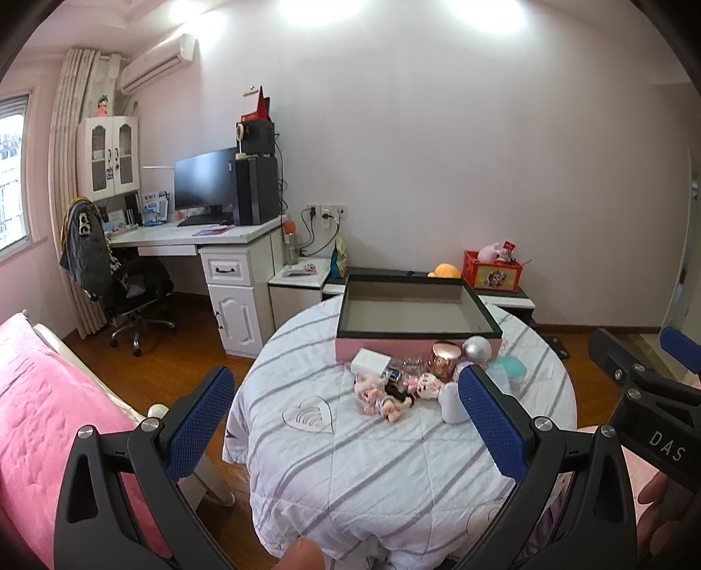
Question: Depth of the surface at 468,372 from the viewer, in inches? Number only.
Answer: 3.9

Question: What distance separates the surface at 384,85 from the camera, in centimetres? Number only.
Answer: 122.0

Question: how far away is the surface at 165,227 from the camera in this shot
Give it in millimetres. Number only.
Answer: 1557

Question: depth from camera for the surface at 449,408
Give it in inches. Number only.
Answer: 11.6

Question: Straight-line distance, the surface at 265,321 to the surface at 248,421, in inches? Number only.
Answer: 43.9

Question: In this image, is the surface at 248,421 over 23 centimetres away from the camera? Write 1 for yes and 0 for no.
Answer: 1

